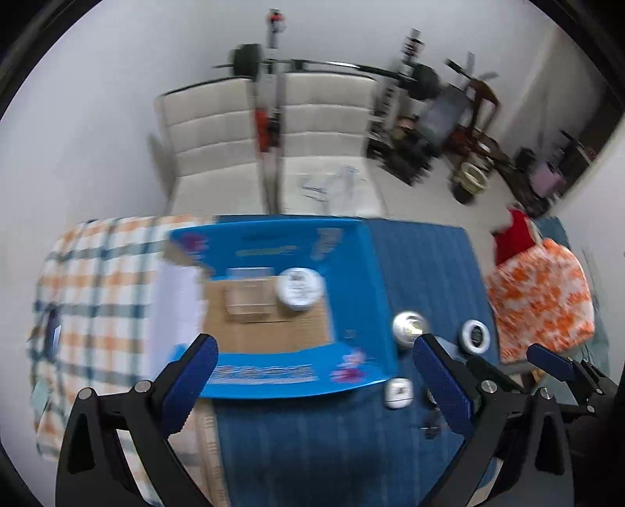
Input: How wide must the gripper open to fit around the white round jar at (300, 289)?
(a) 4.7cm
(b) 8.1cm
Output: b
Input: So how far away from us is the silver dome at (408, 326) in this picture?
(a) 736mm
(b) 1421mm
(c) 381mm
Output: c
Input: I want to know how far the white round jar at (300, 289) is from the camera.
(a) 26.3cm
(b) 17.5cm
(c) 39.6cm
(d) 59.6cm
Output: c
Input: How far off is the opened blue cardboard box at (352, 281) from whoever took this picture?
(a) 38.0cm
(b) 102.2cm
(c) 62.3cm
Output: a
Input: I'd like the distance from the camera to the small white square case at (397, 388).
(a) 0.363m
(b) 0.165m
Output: a
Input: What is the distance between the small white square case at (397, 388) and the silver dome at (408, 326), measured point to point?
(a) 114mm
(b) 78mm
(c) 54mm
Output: a
